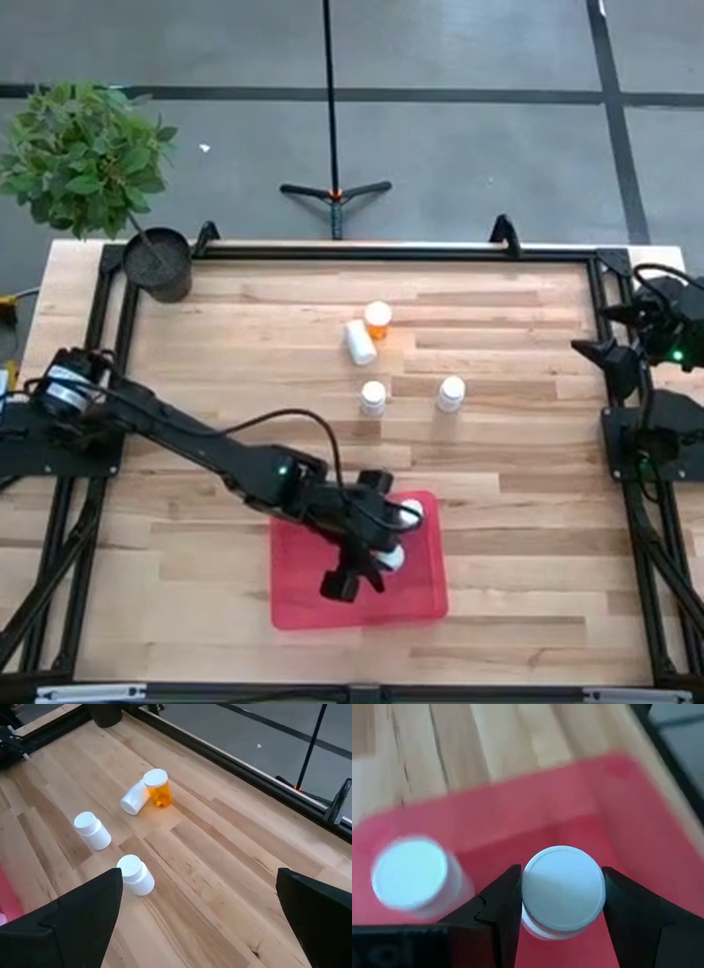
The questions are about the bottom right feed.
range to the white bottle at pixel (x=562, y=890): 95 mm
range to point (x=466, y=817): 148 mm
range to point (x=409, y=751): 241 mm
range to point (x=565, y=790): 159 mm
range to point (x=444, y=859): 123 mm
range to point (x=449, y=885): 128 mm
